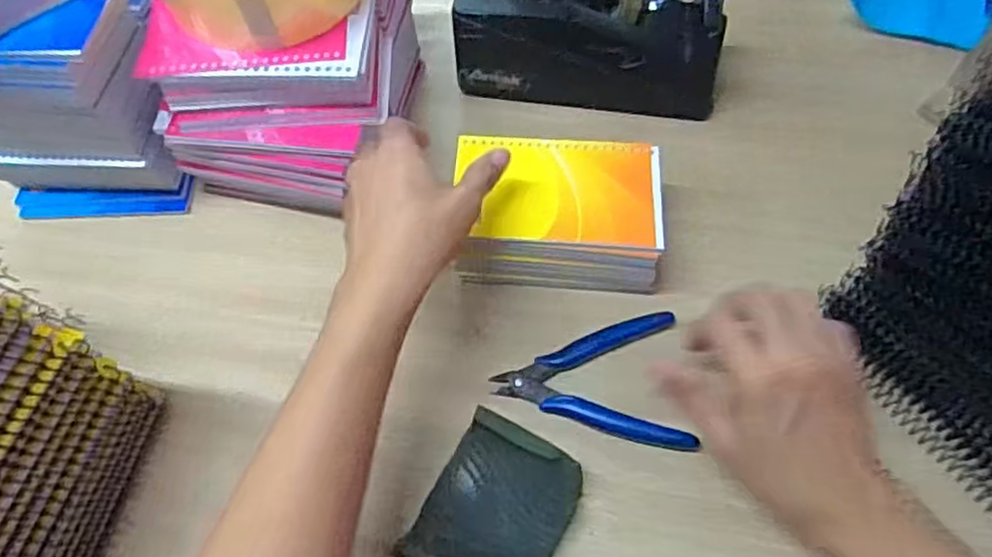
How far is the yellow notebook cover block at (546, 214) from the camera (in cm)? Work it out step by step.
Edges: (452, 179), (662, 179)
Physical span ≈ 14.7 cm
Span in pixels = 662 - 452 = 210 px
Focal length ≈ 700 px
Depth = focal length * physical span / span in pixels = 700 * 14.7 / 210 = 49.0 cm
